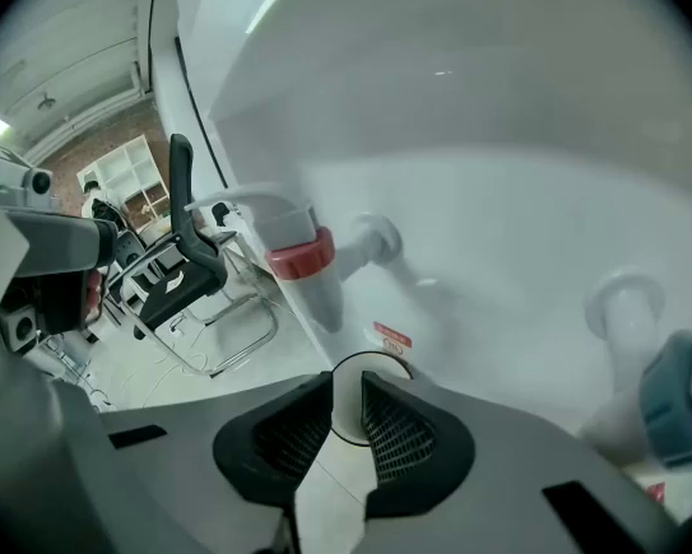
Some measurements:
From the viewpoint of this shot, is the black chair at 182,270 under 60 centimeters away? No.
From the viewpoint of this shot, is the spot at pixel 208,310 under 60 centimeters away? No.
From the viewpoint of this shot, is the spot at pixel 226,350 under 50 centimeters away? No.
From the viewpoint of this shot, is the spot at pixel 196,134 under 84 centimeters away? No.
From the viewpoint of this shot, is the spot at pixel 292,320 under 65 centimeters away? No.
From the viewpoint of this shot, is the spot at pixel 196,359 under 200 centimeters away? Yes.
